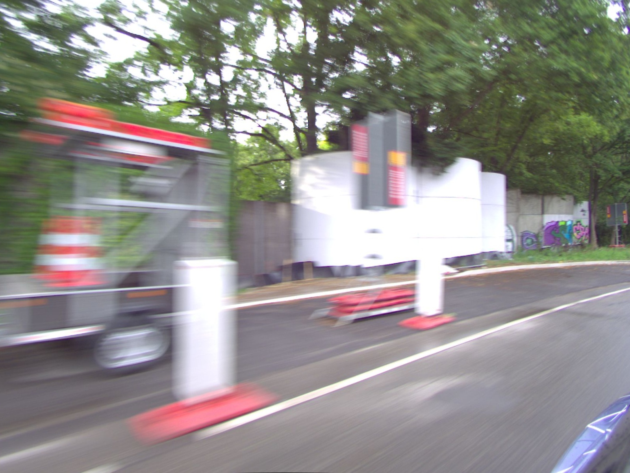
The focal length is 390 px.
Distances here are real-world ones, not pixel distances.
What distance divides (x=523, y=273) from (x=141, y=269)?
12.9 metres

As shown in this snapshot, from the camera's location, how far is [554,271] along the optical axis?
49.2ft

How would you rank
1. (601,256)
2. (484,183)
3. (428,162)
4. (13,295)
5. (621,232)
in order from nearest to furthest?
(13,295) → (428,162) → (484,183) → (601,256) → (621,232)

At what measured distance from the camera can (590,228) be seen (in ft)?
122

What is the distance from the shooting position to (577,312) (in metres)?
7.80

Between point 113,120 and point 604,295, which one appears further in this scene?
point 604,295

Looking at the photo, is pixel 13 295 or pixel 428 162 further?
pixel 428 162

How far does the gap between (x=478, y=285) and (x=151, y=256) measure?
8.68 meters

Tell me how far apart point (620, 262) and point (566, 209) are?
33.5 ft

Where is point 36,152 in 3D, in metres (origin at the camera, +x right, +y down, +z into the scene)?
(-3.82, -1.11, 5.07)

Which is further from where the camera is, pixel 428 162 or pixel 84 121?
pixel 428 162

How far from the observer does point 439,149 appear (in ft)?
45.9

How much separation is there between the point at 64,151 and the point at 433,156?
12.2 metres

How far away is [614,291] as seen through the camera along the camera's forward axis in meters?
10.6

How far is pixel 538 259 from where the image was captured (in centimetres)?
1802

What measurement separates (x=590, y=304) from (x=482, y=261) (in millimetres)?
6973

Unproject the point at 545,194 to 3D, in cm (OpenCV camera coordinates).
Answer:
(1661, -291, 2964)

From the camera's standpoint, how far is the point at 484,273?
13.9 m

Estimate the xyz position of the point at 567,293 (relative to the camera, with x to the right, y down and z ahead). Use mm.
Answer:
(6051, 1320, 9908)

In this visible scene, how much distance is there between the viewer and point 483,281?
1168cm

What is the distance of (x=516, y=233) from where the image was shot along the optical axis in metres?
26.4

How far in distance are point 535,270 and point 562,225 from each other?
17.6 meters

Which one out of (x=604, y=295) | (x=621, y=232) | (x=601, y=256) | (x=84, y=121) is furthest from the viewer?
(x=621, y=232)
